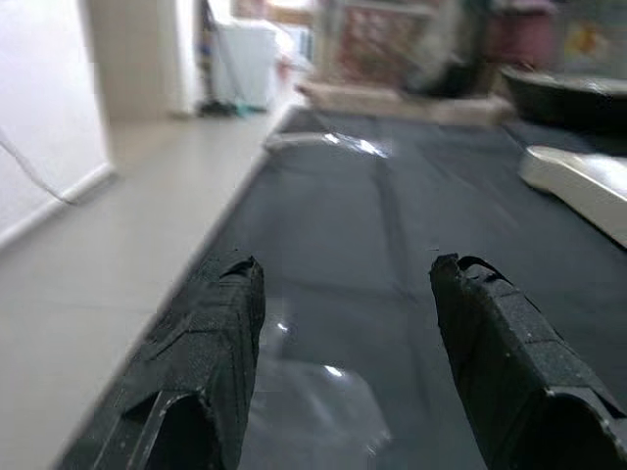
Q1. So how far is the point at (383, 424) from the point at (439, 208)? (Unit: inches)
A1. About 9.5 in.

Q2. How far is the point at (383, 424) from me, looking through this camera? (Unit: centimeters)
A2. Maybe 17.0 cm.

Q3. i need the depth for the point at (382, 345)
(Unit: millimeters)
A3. Around 212 mm.

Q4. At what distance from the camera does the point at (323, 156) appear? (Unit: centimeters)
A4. The depth is 47.4 cm.

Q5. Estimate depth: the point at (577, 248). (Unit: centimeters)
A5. That's 33.2 cm.

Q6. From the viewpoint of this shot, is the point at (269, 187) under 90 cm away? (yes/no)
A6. Yes

